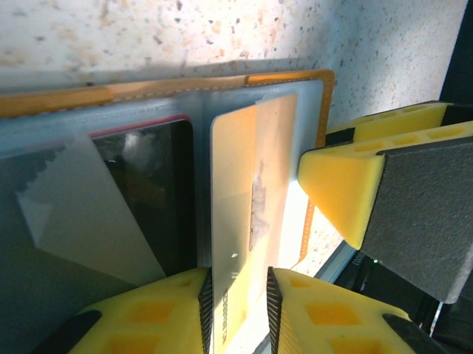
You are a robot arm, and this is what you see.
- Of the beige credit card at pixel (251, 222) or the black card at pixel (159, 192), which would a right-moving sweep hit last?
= the beige credit card
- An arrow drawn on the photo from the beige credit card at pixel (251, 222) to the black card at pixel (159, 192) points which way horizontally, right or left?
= left
